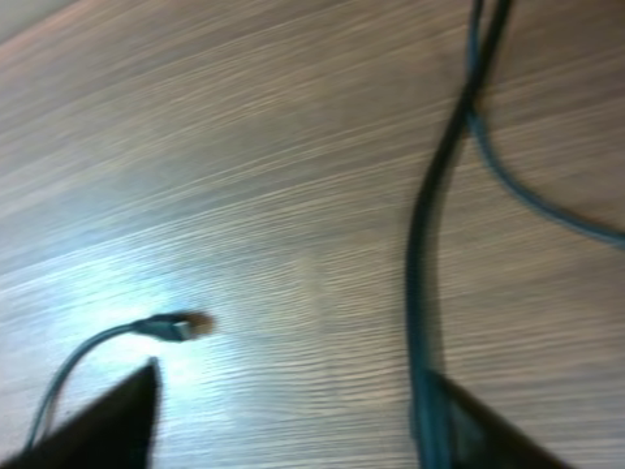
1. Estimate the distance between the camera and the spot at pixel x=225, y=132. Roughly is fine.
~308 mm
2. Estimate the distance between the camera and the spot at pixel x=472, y=255. Roughly is fine.
~248 mm
3. Estimate the distance between the camera and the spot at pixel x=469, y=55. Roughly is fine.
~266 mm
4. Estimate the distance between the camera and the spot at pixel x=304, y=120. Roughly is fine.
~291 mm
5. Estimate the distance between the camera and the spot at pixel x=603, y=319. Roughly is fine.
~226 mm
6. Estimate the distance between the camera and the spot at pixel x=595, y=360. Roughly is fine.
~224 mm
